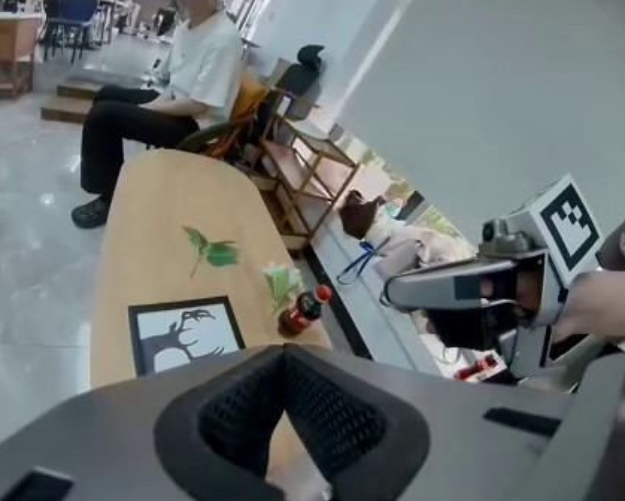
[request] How far is the spot at pixel 313,136 from where the picture was taken?
[1] 198.1 centimeters [2] 115.3 centimeters
[reply] 2
[request] What's the camera depth reading for the spot at pixel 464,297?
[1] 34.3 centimeters [2] 7.7 centimeters [3] 16.3 centimeters [4] 3.7 centimeters
[reply] 3
[request] Which is nearer to us in this shot, the spot at pixel 170,85 or the spot at pixel 90,103?
[1] the spot at pixel 170,85 [2] the spot at pixel 90,103
[reply] 1
